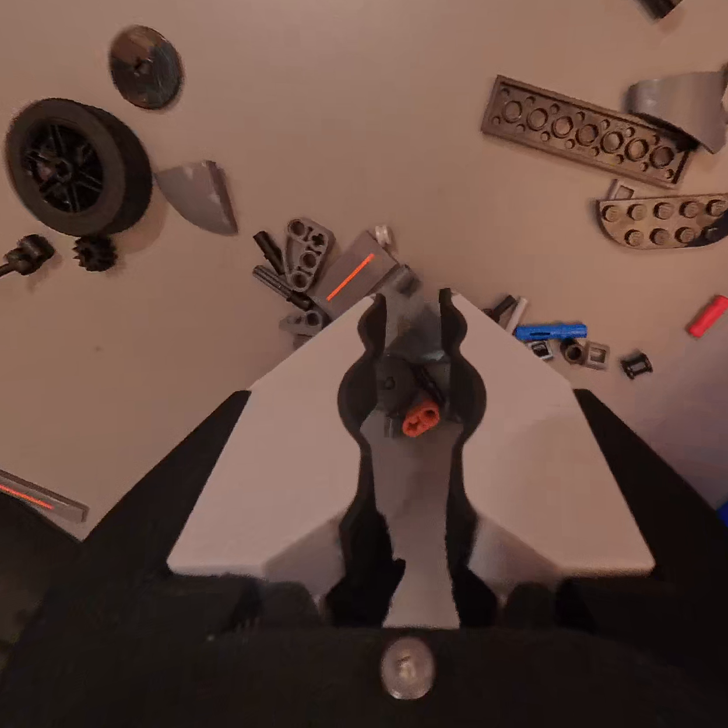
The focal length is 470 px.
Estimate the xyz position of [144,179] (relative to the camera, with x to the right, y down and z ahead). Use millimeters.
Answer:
(-74, -65, 169)

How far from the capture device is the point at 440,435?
182 mm

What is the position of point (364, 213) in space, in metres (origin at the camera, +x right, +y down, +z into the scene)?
(0.001, -0.053, 0.161)

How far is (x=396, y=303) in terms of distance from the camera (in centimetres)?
16.9

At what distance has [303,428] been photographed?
0.087 meters

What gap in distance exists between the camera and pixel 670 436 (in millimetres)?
164

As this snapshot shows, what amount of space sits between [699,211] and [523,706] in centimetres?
14.8

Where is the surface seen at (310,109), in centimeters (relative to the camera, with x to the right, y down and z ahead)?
(-1.6, -8.4, 15.4)

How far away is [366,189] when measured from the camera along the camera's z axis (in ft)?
0.519

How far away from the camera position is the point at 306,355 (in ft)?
0.347

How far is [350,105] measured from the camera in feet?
0.494

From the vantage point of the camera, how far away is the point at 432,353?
0.171 metres

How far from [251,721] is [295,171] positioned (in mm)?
152

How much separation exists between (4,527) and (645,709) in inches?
10.16

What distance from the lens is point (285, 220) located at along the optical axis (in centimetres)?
16.8

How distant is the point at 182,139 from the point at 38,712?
0.529 ft
